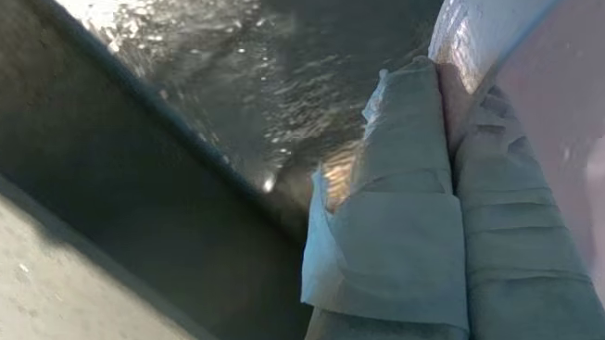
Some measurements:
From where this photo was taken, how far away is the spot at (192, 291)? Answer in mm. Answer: 344mm
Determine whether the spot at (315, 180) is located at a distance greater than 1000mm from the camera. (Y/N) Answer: N
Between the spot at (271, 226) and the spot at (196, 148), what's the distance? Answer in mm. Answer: 88mm
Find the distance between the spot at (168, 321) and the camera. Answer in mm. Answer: 312mm
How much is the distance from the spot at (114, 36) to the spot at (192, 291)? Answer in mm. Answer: 221mm
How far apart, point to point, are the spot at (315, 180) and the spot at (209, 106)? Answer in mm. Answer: 109mm
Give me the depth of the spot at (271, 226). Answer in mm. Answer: 505mm
